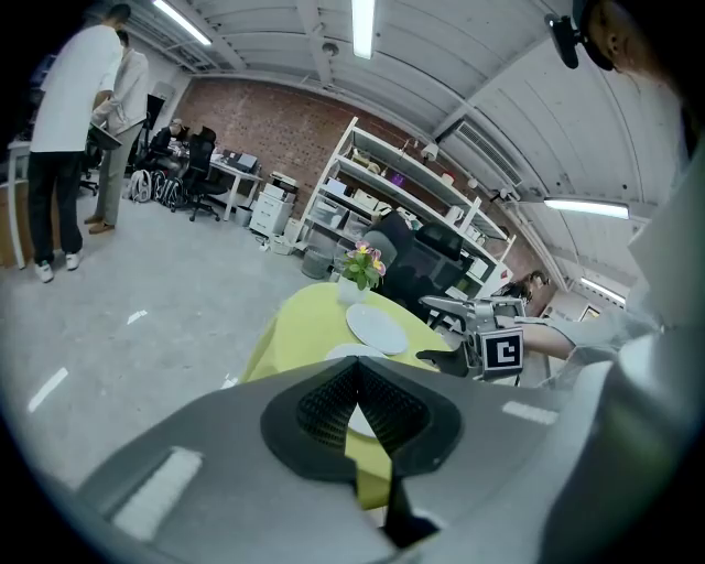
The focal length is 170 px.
Query: I'm trying to figure out if pixel (495, 255) or pixel (425, 328) is closer to the camera. Which?
Result: Pixel (425, 328).
Query: I'm trying to figure out if pixel (393, 197) or pixel (419, 172) is closer to the camera. Which?
Result: Pixel (419, 172).
Query: What's the camera's distance to pixel (255, 180)? Give it in metres.
Result: Around 2.15 m.
